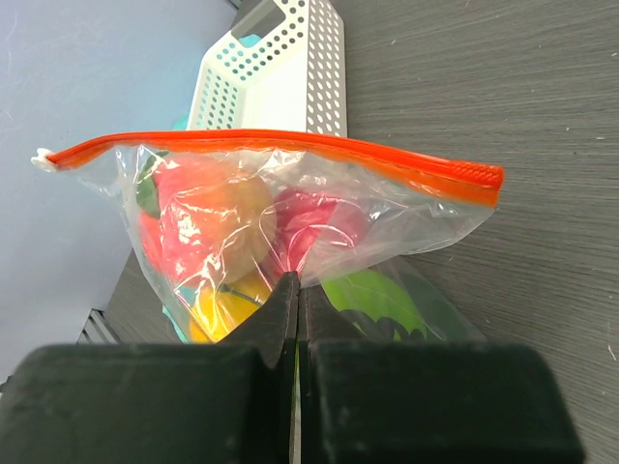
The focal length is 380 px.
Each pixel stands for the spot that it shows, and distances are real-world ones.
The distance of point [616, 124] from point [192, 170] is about twenty-seven centimetres.
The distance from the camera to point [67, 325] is seventy-four centimetres.
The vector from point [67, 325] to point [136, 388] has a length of eighty-six centimetres.
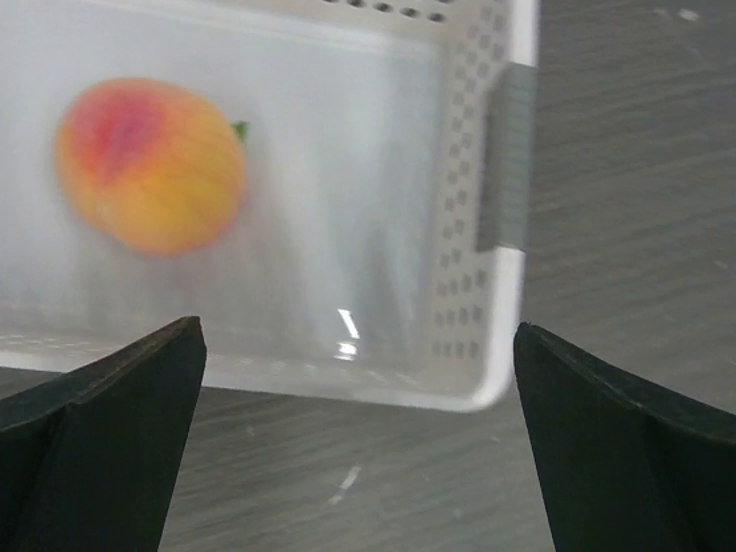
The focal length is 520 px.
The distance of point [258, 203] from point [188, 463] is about thirteen centimetres.
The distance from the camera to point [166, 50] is twenty-eight centimetres.
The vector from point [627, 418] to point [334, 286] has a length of twenty centimetres.
